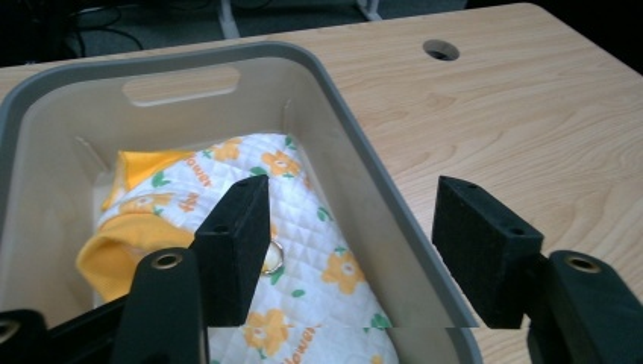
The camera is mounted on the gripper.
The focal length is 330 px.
Prompt: how far is the cloth at (x=319, y=251) from pixel (x=472, y=319) in real life
Answer in cm.
Response: around 10.0 cm

Prompt: Need to know the nearer one: pixel (x=536, y=79) or pixel (x=255, y=64).
Response: pixel (x=255, y=64)

